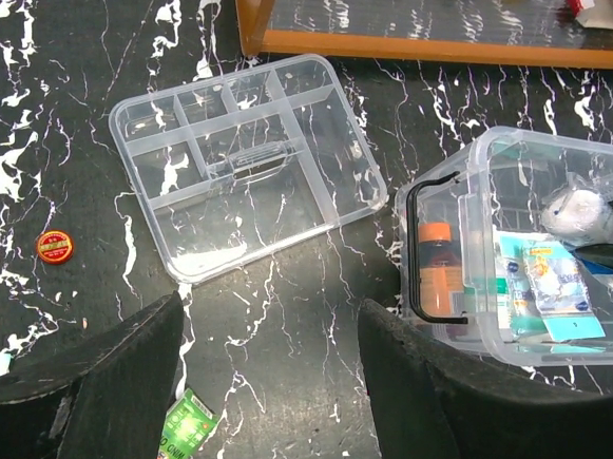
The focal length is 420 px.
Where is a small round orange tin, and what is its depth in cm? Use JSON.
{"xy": [54, 243], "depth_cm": 31.2}
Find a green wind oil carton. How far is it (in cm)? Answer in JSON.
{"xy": [190, 422], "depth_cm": 30.3}
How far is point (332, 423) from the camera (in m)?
0.350
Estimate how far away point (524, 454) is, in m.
0.053
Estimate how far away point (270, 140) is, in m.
0.374
